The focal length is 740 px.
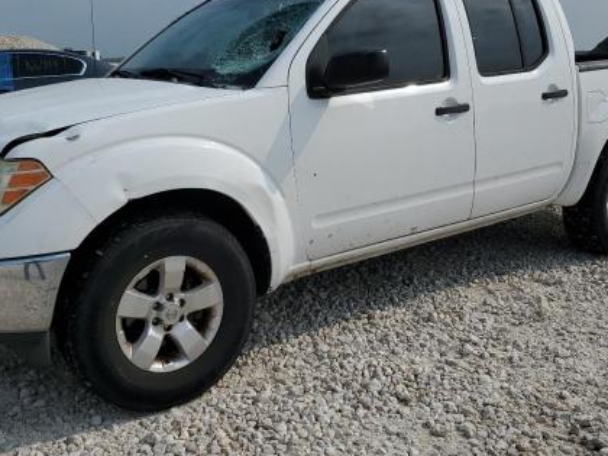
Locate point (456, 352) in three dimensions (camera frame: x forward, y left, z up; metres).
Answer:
(3.58, -0.73, -0.60)

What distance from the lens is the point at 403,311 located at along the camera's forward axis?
13.3 feet

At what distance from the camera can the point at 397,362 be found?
3484 mm

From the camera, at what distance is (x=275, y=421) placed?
299cm

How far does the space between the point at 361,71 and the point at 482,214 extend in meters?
1.34

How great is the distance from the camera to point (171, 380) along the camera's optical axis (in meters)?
2.99

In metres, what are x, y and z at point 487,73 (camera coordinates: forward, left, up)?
(3.97, -0.99, 0.84)

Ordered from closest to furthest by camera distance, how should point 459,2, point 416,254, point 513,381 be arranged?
point 513,381 → point 459,2 → point 416,254

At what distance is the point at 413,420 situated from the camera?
2995 mm

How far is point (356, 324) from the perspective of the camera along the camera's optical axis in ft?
12.8

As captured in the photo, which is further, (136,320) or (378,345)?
(378,345)

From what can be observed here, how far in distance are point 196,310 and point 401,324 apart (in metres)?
1.31

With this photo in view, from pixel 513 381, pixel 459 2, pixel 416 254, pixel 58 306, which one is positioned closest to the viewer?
pixel 58 306

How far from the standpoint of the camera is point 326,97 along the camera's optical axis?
3.28 metres

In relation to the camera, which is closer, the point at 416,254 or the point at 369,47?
the point at 369,47

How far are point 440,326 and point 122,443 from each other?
69.9 inches

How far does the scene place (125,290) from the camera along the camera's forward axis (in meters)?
2.81

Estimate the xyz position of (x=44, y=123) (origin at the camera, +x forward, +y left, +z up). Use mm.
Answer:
(2750, 977, 392)

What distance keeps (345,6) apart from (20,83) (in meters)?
7.64

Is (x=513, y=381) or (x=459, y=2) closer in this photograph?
(x=513, y=381)

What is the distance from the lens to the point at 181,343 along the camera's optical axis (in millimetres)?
2987

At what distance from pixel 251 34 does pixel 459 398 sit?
6.37ft

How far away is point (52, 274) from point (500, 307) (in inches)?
98.2
